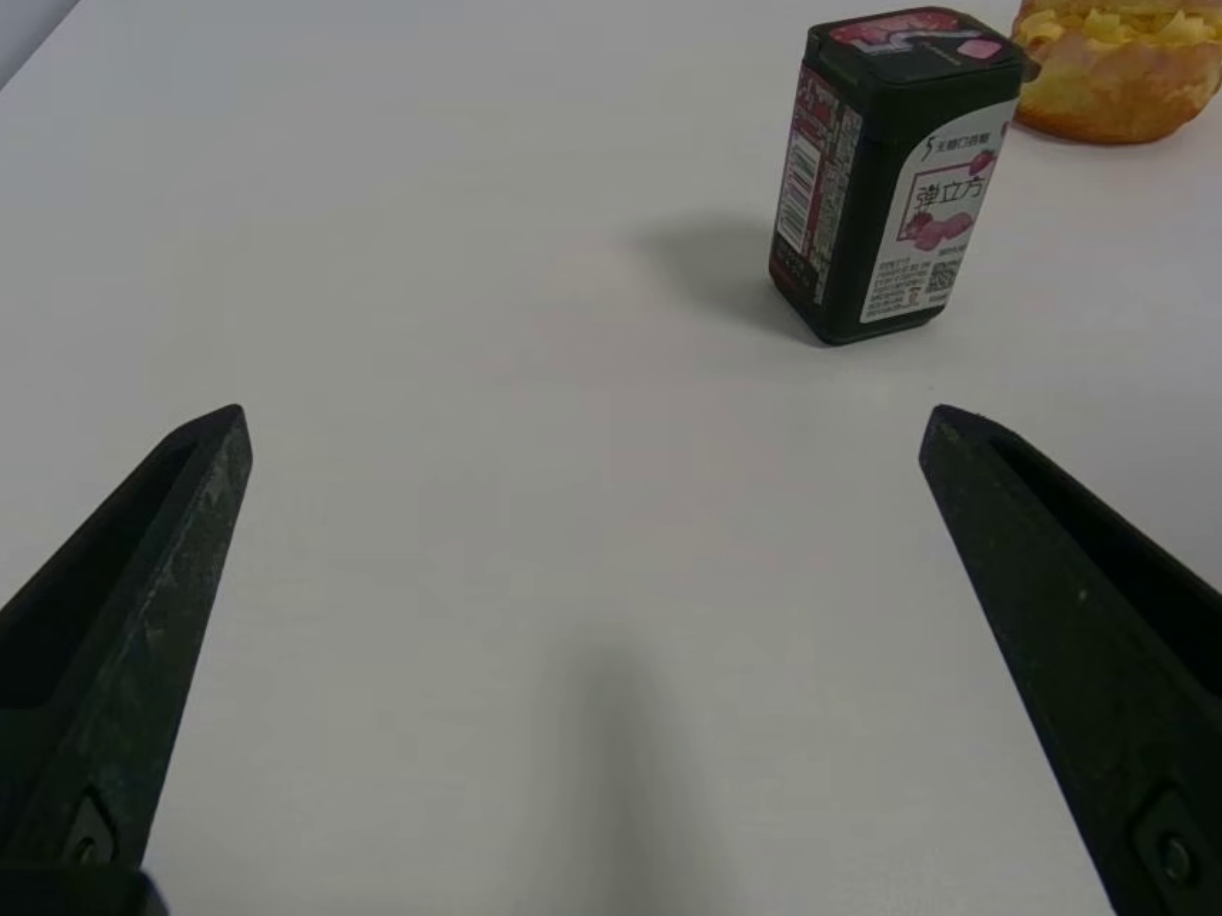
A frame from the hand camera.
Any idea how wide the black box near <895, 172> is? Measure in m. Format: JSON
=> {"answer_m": 0.054}
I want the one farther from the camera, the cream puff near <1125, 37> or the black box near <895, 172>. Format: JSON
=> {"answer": "cream puff"}
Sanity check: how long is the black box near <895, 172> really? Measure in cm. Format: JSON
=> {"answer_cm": 8.9}
